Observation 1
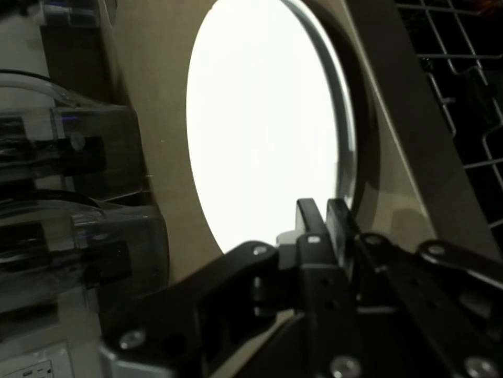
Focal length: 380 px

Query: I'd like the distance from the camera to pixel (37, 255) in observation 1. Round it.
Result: 53 cm
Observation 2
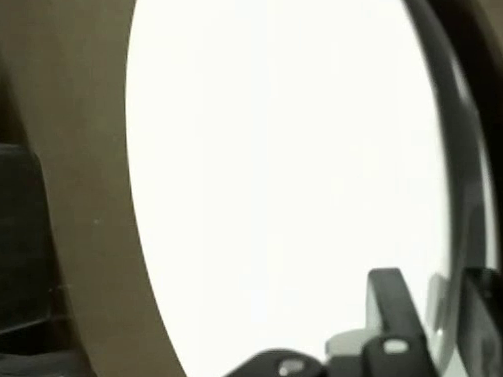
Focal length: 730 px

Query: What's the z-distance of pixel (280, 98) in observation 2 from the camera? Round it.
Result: 24 cm
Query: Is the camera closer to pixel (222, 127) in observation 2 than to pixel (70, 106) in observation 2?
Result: yes
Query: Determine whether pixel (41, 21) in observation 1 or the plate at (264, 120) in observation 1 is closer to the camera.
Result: the plate at (264, 120) in observation 1
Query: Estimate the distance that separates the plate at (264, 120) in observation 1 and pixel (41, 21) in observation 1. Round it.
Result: 70 cm
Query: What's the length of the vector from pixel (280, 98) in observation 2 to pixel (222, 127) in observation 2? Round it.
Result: 3 cm
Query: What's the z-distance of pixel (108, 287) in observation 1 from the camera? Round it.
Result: 58 cm
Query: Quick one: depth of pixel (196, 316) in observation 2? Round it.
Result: 28 cm
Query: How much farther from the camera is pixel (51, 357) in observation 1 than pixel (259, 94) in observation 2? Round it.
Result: 38 cm
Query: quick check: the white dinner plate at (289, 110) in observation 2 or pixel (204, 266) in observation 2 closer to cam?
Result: the white dinner plate at (289, 110) in observation 2
